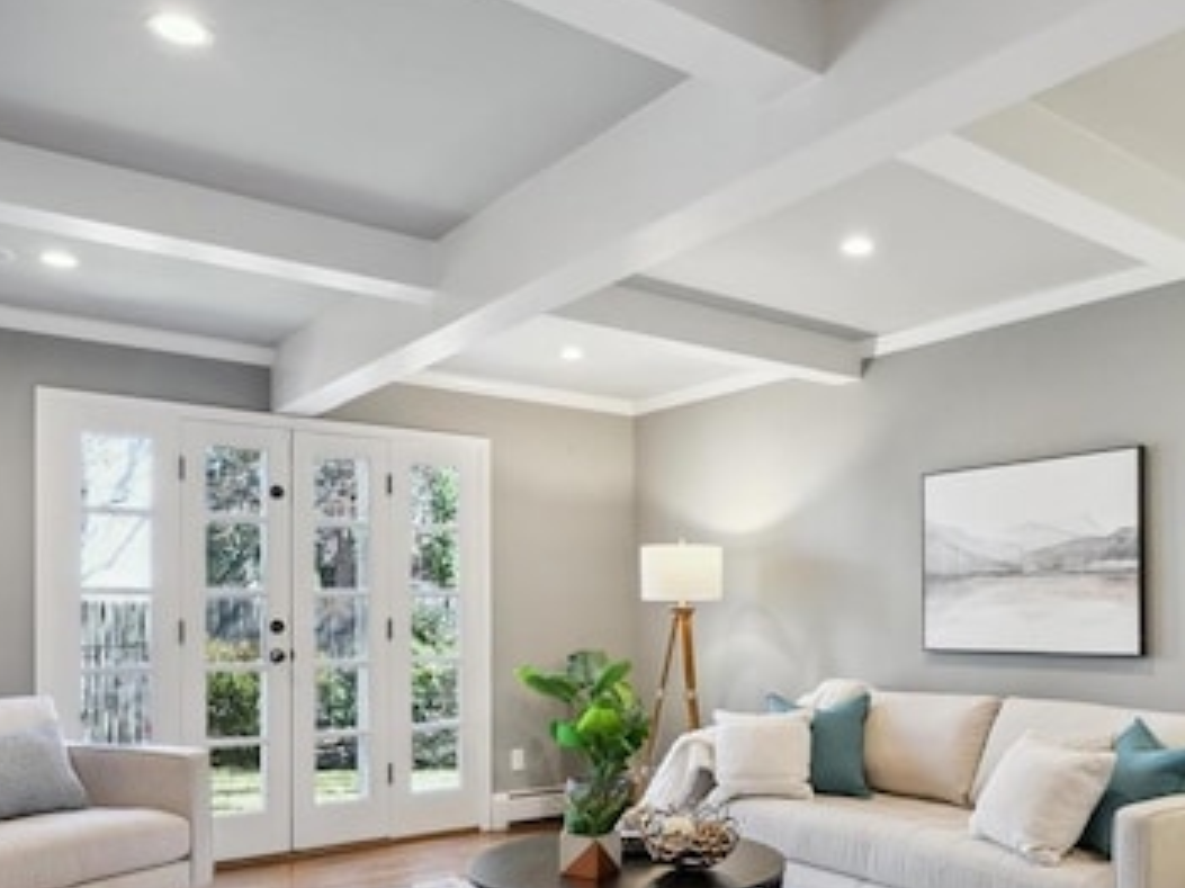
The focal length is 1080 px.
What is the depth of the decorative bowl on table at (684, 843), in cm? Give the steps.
Edge pixels: (640, 838), (740, 838)
Real span ≈ 27.8 cm
Span in the image = 740 − 640 = 100 px
Distance from the camera = focal length × real span ÷ span in the image = 1080 × 27.8 ÷ 100 = 300.2 cm
